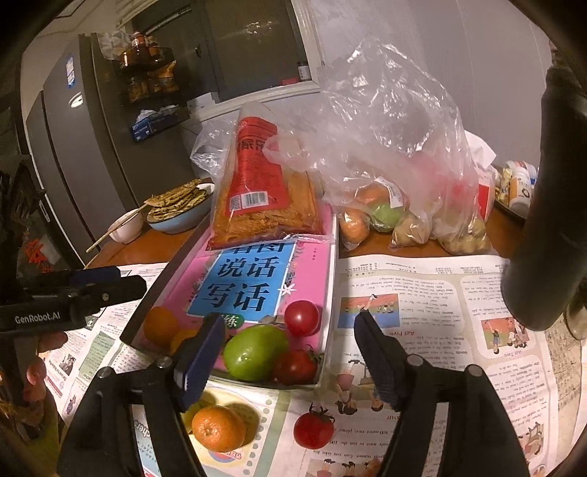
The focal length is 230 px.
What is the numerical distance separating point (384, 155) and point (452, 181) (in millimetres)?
81

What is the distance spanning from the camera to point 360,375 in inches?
6.45

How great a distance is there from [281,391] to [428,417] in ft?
0.37

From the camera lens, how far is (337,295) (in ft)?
0.79

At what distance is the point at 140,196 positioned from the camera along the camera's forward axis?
87.4 cm

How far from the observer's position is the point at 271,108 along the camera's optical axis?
331 millimetres

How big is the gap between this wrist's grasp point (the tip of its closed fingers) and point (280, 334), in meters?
0.04

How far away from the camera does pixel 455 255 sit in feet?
0.79

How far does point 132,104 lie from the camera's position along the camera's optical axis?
0.69m

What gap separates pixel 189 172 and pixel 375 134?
1350mm

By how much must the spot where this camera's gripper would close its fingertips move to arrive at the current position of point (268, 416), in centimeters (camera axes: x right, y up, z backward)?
(-2.0, -9.5, -2.2)

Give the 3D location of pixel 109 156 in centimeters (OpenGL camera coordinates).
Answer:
(-78.0, 42.8, -65.9)

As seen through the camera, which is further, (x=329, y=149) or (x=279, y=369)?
(x=329, y=149)

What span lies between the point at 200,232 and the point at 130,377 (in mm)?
325

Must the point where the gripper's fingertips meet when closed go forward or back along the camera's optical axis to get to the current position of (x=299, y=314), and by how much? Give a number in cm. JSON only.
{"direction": "forward", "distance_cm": 5.8}

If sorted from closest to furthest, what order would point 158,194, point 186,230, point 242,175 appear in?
point 242,175, point 186,230, point 158,194

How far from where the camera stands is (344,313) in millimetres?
220

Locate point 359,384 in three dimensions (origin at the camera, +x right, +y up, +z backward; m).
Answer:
(0.056, -0.105, -0.158)

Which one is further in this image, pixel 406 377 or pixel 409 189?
pixel 409 189

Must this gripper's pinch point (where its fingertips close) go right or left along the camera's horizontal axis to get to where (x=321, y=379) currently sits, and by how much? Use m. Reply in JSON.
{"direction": "right", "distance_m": 0.019}

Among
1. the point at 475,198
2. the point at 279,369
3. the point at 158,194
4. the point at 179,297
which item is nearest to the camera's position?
the point at 279,369

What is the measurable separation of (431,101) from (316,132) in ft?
0.51

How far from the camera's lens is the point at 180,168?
117.5 cm

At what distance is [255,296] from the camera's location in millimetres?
248

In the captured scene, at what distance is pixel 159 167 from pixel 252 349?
1214mm

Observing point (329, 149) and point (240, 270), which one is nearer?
point (329, 149)

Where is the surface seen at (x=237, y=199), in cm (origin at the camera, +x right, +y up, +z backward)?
(-7.6, 8.1, -30.6)
